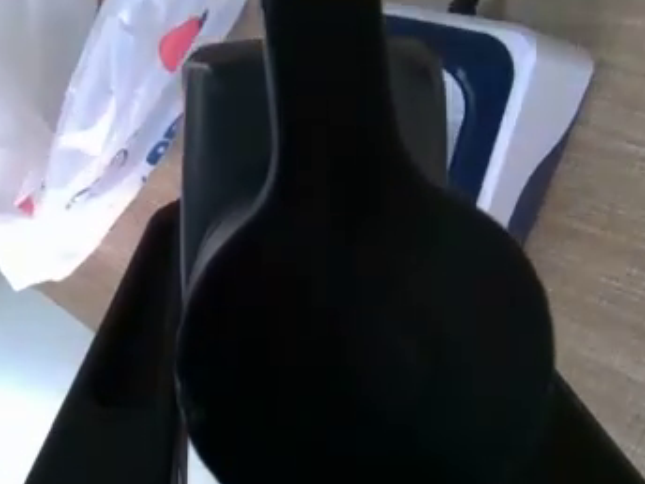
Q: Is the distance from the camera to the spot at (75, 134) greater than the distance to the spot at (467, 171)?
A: Yes.
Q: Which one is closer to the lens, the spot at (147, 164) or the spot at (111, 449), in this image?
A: The spot at (111, 449).
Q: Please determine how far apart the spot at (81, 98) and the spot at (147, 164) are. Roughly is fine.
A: 0.06 m.
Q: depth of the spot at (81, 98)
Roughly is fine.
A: 0.23 m.
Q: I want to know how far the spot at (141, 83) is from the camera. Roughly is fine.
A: 0.25 m.
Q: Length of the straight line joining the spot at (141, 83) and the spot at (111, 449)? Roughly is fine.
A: 0.20 m.
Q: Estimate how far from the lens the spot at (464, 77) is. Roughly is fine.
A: 0.17 m.
